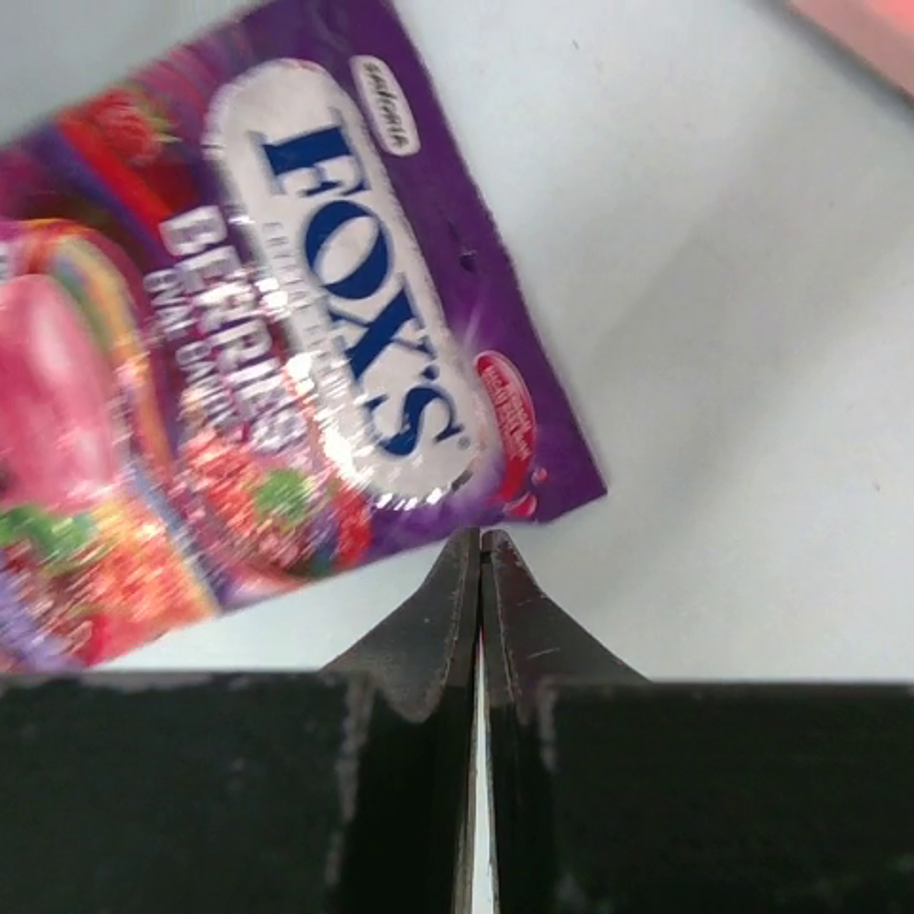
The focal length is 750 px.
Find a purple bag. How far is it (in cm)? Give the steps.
Position in the image: (204, 351)
Endpoints: (96, 98), (300, 585)
Apparent size = √((300 - 96)² + (585 - 98)²) = 528 px
Real size ≈ 11.4 cm
Distance = focal length × real size / apparent size = 750 × 11.4 / 528 = 16.2 cm
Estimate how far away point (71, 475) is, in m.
0.166
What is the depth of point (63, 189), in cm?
15.7
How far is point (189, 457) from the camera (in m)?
0.162
